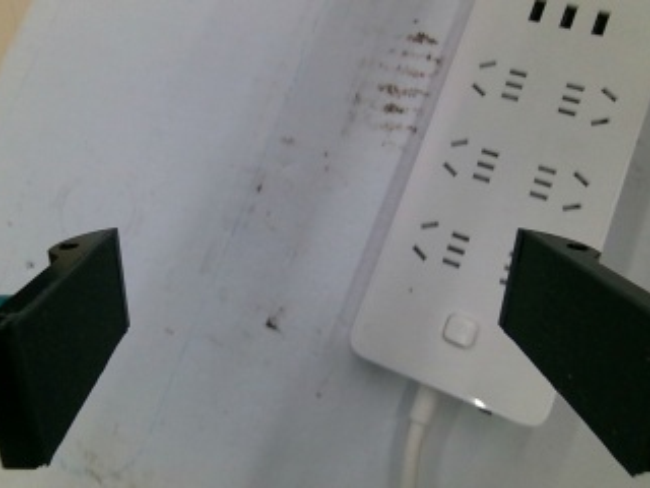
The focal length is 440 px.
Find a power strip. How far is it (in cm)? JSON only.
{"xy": [535, 125], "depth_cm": 20.1}
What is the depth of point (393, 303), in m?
0.198
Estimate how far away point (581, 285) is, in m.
0.082
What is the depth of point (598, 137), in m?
0.195
